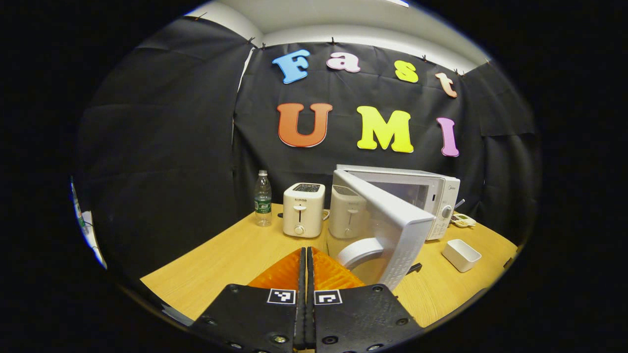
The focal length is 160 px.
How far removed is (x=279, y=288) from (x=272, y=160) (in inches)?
31.77

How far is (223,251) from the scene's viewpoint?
0.330 metres

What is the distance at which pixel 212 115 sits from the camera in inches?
24.87

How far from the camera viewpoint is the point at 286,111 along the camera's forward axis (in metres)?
0.820

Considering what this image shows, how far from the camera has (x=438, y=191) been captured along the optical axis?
37.6cm

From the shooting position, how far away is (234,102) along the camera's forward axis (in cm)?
74.3

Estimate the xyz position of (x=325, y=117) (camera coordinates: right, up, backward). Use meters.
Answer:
(0.066, 0.371, -0.821)

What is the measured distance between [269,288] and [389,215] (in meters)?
0.104

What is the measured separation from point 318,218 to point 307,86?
33.28 inches

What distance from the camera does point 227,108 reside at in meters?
0.707

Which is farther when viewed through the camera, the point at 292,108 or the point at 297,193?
the point at 292,108

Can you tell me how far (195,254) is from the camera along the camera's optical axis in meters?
0.278

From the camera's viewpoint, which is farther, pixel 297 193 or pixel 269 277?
pixel 297 193

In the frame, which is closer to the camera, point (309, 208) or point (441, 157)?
point (309, 208)

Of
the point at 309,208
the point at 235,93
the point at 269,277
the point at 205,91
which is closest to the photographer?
the point at 269,277

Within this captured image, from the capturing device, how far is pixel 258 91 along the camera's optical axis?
800mm

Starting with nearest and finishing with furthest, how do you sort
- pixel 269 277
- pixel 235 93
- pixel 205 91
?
pixel 269 277 → pixel 205 91 → pixel 235 93

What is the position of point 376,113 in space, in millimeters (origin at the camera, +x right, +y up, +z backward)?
(360, 410, -793)

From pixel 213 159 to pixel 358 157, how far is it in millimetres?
761

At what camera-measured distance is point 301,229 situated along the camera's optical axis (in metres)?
0.443

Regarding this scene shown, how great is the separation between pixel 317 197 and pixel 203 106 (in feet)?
2.412

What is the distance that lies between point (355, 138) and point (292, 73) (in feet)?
2.085

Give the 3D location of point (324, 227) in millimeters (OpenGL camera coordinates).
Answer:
(39, -209, -537)
